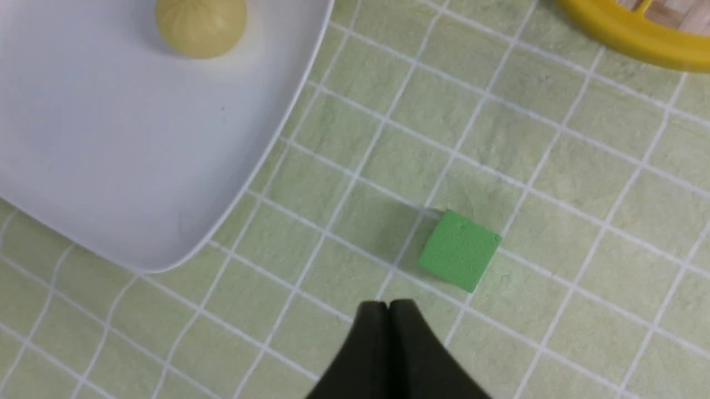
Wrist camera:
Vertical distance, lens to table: 31.6cm
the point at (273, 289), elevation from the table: 0.0cm
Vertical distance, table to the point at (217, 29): 3.6cm
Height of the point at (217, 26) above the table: 3.7cm
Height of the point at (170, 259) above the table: 2.2cm
